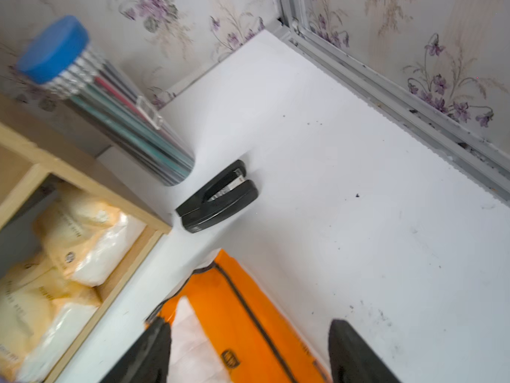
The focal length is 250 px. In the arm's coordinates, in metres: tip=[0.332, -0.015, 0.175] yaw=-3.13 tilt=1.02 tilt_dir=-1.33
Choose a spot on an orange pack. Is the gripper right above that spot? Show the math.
Orange pack: pixel (256, 336)
Going straight down, the gripper lands at: (294, 339)
Gap right in the picture ≈ -0.026 m
Gap up in the picture ≈ 0.001 m
Picture right, in the arm's axes = (cos(yaw), sin(yaw)) = (cos(-3.13), sin(-3.13)) = (-1.000, -0.012)
Picture up, in the arm's axes = (-sin(yaw), cos(yaw)) = (0.012, -1.000)
Move = gap right · picture right + gap up · picture up = -0.026 · (-1.000, -0.012) + 0.001 · (0.012, -1.000) = (0.026, -0.001) m
Target = tip + move = (0.332, -0.015) + (0.026, -0.001) = (0.358, -0.016) m
Distance to move = √(0.026² + (-0.001)²) = 0.026 m
Lined up (within 0.02 m)? 0.026 ≥ 0.02, so no
